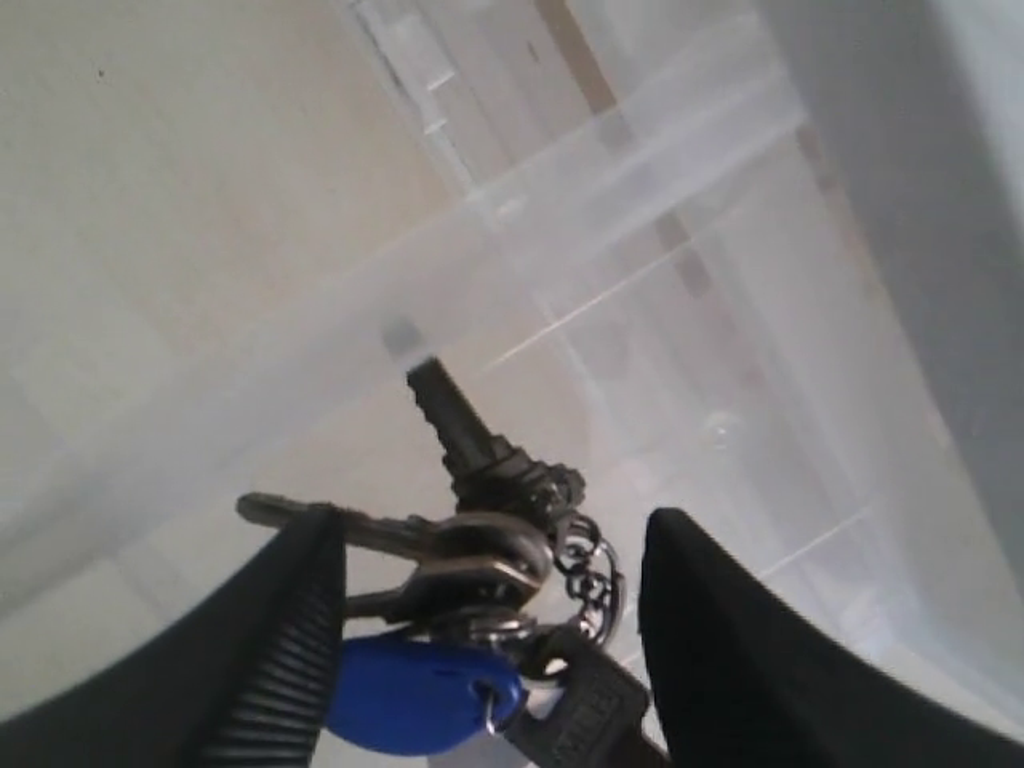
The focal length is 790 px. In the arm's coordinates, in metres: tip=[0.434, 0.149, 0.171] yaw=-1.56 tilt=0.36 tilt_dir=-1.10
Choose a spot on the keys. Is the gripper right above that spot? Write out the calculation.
Keys: pixel (480, 552)
Where the gripper would land: (474, 520)
Gap right in the image ≈ 0.001 m
Gap up in the image ≈ -0.006 m
Image right, in the arm's axes = (cos(yaw), sin(yaw)) = (cos(-1.56), sin(-1.56)) = (0.011, -1.000)
Image up, in the arm's axes = (-sin(yaw), cos(yaw)) = (1.000, 0.011)
Move = gap right * image right + gap up * image up = 0.001 * (0.011, -1.000) + (-0.006) * (1.000, 0.011) = (-0.006, -0.001) m
New position = tip + move = (0.434, 0.149) + (-0.006, -0.001) = (0.428, 0.148) m
Distance to move = sqrt((-0.006)^2 + (-0.001)^2) = 0.006 m
Lined up (within 0.02 m)? 0.006 < 0.02, so yes
